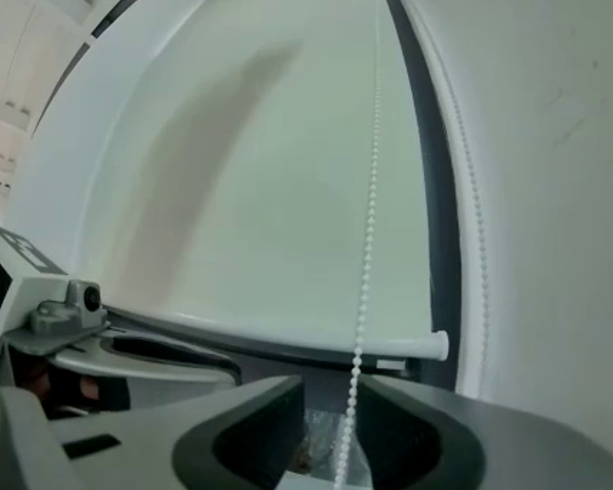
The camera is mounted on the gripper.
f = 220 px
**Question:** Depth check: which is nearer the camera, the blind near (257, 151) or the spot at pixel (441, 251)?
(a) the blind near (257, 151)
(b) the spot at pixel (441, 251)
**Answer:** b

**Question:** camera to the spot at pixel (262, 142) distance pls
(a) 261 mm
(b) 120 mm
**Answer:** a

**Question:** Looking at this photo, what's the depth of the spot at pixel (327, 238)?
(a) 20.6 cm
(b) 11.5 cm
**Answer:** a

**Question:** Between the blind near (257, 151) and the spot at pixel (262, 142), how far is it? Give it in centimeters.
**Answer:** 1.4 cm

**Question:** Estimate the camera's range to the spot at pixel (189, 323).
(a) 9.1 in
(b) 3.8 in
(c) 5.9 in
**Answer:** a

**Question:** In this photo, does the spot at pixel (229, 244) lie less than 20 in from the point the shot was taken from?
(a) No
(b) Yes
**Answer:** b

